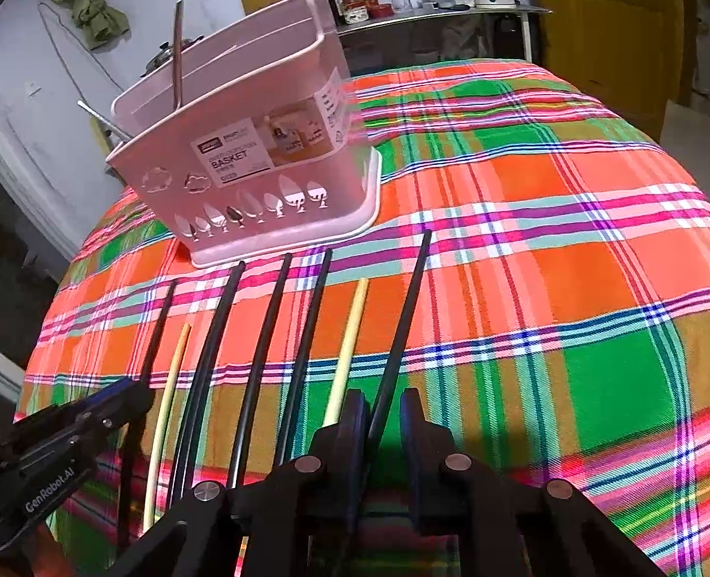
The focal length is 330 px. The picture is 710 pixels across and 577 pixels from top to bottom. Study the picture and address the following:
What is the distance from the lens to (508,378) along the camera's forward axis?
11.1cm

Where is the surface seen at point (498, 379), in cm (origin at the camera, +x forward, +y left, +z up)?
(11.2, -5.4, -3.4)

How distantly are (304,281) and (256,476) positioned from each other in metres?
0.101

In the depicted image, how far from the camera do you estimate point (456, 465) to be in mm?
70

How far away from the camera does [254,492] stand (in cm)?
6.8

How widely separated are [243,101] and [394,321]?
121mm

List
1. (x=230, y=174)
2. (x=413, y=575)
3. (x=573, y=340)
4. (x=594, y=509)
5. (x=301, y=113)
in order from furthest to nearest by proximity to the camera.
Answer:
(x=230, y=174) → (x=301, y=113) → (x=573, y=340) → (x=413, y=575) → (x=594, y=509)

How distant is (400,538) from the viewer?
0.292 ft

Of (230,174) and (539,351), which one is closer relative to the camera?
(539,351)

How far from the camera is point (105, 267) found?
29.1 centimetres

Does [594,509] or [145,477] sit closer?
[594,509]

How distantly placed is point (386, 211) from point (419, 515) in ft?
0.530

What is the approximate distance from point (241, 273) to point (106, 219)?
0.422 m

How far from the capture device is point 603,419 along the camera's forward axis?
0.086 m

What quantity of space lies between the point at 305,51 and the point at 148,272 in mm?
217

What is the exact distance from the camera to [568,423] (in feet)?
0.302

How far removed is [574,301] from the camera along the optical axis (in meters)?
0.118

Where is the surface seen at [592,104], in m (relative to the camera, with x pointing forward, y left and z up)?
(0.204, -0.206, 0.174)

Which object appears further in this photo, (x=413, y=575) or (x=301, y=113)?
(x=301, y=113)

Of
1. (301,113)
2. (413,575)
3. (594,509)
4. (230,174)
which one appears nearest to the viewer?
(594,509)

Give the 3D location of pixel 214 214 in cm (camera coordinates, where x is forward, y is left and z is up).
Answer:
(18.8, 8.7, 4.7)

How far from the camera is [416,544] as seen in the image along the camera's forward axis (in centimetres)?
8.6

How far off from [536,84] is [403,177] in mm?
205
